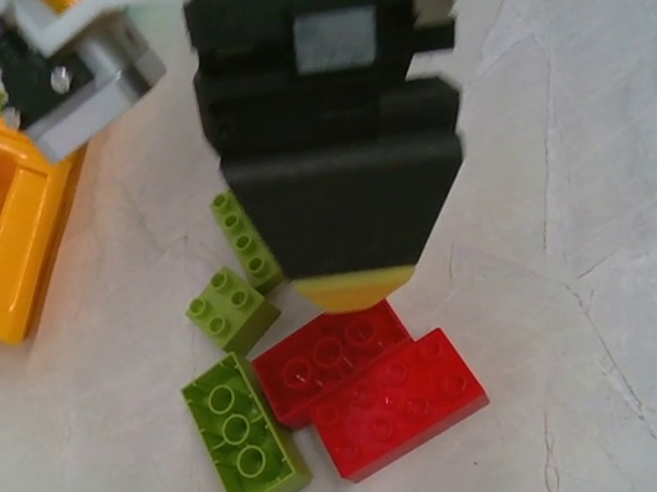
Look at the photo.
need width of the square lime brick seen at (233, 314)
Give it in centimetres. 3.6 cm.
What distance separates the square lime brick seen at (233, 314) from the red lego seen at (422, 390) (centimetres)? 9.6 cm.
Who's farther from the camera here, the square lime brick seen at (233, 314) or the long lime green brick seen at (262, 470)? The square lime brick.
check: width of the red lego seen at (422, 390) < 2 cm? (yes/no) No.
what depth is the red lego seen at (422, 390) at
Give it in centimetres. 22.1 cm.
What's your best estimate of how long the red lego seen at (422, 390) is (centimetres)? 6.2 cm.
